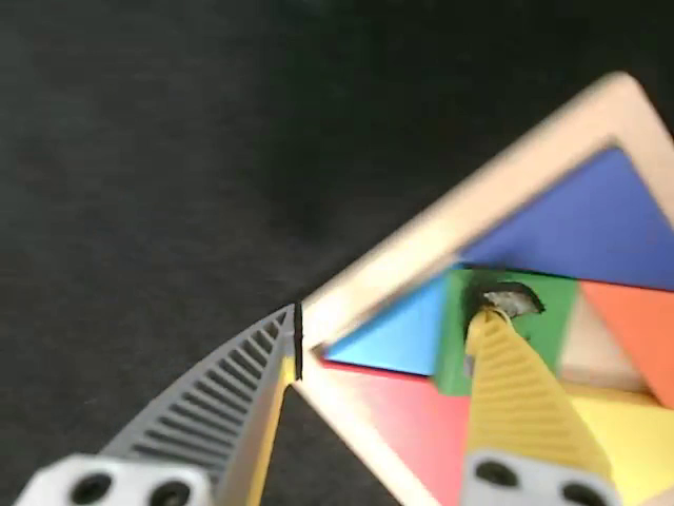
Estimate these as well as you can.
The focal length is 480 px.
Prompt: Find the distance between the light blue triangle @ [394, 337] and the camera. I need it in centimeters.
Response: about 13.7 cm

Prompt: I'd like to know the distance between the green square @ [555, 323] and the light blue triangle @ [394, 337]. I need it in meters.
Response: about 0.043 m

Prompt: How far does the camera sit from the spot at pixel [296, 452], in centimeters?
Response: about 15.8 cm

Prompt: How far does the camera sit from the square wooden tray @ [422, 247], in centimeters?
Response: about 12.5 cm

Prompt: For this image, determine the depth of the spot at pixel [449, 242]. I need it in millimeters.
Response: about 125 mm

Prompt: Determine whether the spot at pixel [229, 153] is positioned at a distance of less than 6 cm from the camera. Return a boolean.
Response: false

